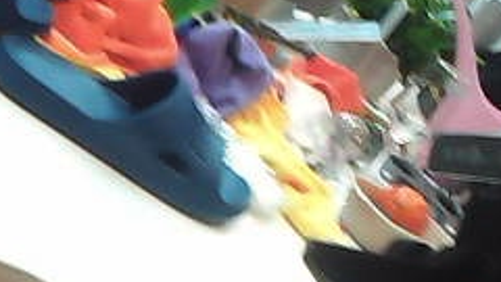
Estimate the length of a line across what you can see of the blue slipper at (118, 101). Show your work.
Physical size ≈ 25.7 cm
Edge pixels: (20, 35), (248, 189)
Size in the image = √((248 - 20)² + (189 - 35)²) = 275 px
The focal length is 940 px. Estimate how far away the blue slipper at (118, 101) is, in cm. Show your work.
Depth = focal length · physical size / size in the image = 940 · 25.7 / 275 = 87.8 cm
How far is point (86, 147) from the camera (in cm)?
81.5
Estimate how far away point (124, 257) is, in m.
0.710
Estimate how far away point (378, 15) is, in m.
1.680
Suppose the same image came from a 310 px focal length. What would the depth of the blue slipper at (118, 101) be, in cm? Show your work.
Depth = focal length · physical size / size in the image = 310 · 25.7 / 275 = 29.0 cm
